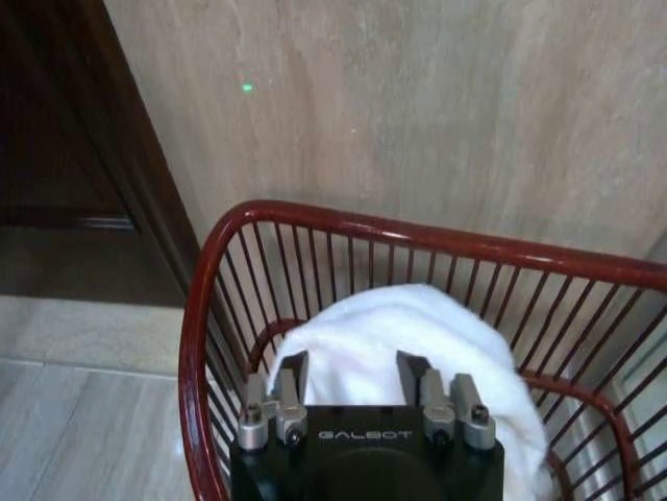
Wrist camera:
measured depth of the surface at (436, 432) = 13 cm.
